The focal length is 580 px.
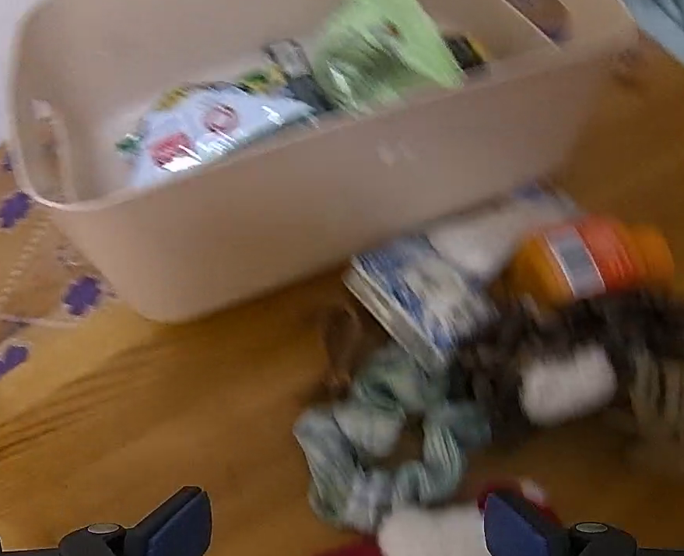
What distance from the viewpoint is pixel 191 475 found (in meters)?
0.242

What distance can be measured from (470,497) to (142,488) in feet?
0.484

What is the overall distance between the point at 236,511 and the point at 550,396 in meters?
0.142

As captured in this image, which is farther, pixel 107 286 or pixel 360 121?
pixel 107 286

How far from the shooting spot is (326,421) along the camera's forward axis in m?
0.231

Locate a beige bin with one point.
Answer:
[320, 216]

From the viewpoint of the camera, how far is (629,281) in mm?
232

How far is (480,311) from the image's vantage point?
0.244 meters

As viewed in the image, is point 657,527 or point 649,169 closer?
point 657,527

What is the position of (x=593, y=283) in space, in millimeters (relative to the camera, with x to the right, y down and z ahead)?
(106, 0, 229)

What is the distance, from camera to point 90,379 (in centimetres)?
26.5

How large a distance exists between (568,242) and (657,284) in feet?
0.160

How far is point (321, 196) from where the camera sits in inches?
8.82

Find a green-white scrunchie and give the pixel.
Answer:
[383, 450]

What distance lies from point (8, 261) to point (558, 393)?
0.989 ft

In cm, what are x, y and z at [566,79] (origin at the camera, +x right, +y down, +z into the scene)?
(9.0, -8.5, 21.7)

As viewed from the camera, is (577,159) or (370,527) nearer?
(370,527)

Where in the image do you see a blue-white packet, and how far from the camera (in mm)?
(414, 294), 250 mm

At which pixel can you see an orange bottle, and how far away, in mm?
(593, 259), 234 mm

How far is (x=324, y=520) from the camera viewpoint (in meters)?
0.228

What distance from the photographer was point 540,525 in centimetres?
10.0
